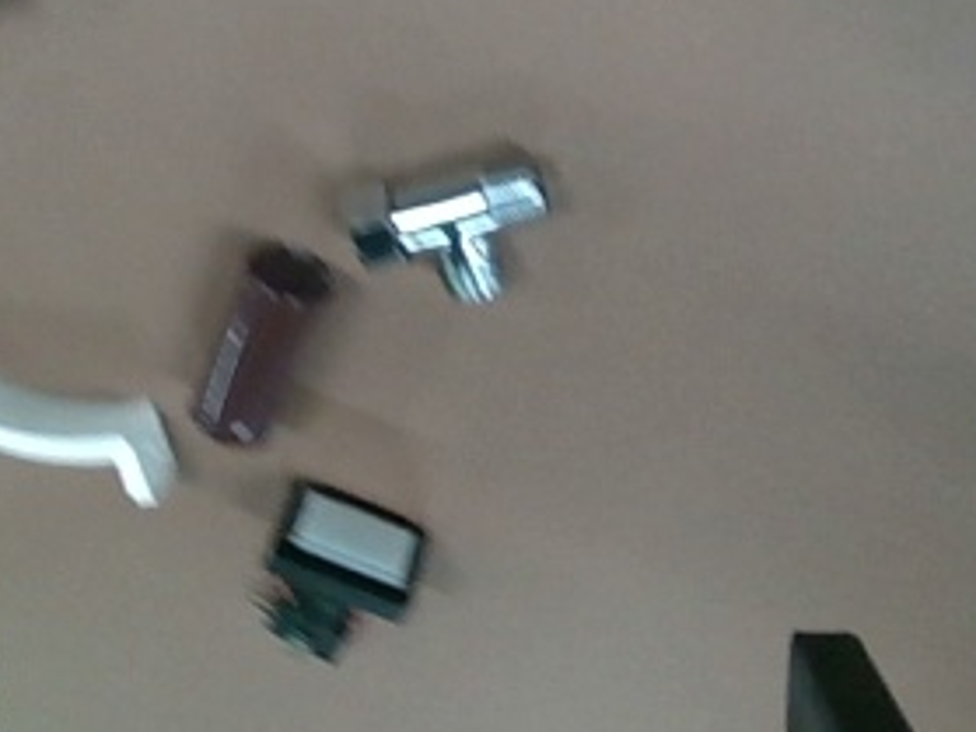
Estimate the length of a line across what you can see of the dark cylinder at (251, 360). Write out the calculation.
True span ≈ 6.7 cm
Endpoints: (217, 439), (300, 249)
Apparent span = √((300 - 217)² + (439 - 249)²) = 207 px
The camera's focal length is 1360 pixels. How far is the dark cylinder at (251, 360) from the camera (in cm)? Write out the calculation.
Distance = focal length · true span / apparent span = 1360 · 6.7 / 207 = 44.0 cm
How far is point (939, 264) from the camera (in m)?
0.411
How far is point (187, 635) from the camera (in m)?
0.502
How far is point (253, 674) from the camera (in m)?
0.507
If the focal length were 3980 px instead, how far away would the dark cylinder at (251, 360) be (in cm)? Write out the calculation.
Distance = focal length · true span / apparent span = 3980 · 6.7 / 207 = 128.8 cm
